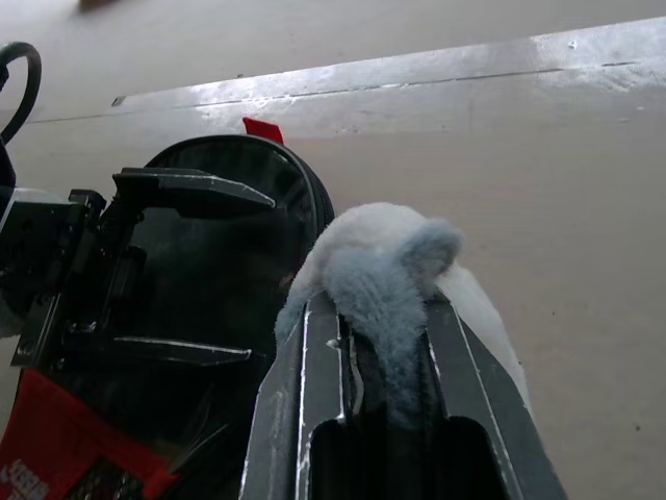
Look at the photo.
Does the photo show a grey fluffy ball? Answer yes or no.

Yes.

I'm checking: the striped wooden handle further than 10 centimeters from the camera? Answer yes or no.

Not visible.

